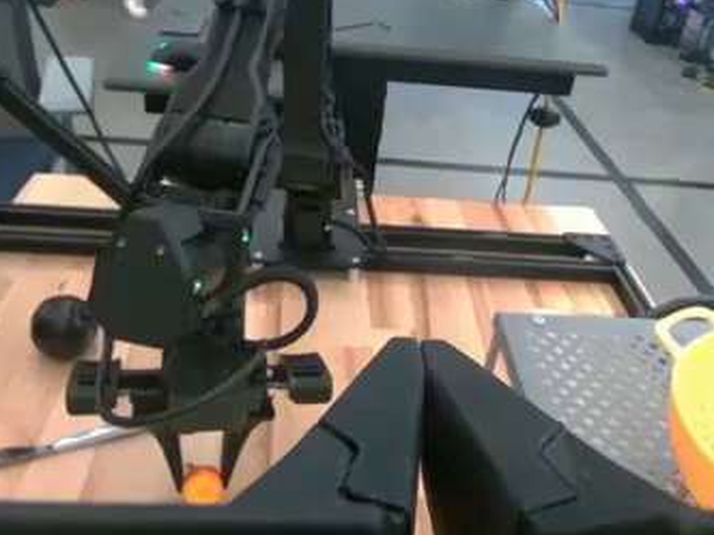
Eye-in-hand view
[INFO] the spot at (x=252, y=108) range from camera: 44.4 centimetres.
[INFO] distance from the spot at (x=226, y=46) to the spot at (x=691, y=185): 317.1 centimetres.
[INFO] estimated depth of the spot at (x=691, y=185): 316.7 centimetres.
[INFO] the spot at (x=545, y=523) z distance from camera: 5.7 centimetres.
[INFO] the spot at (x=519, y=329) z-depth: 49.3 centimetres.
